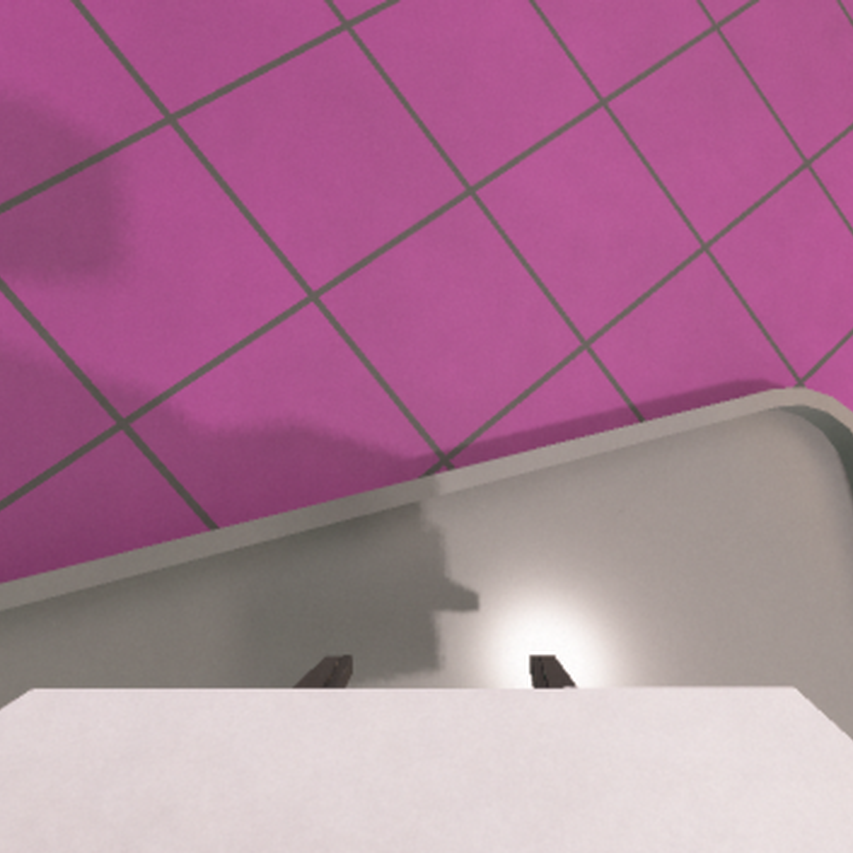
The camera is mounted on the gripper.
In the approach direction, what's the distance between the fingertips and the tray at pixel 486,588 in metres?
roughly 0.026m

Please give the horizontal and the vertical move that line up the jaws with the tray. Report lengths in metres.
right: 0.012m / up: 0.009m

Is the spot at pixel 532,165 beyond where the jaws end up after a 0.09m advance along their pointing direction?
no

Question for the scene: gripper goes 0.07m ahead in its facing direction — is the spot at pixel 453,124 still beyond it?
no

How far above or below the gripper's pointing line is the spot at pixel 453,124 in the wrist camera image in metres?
up: 0.149m

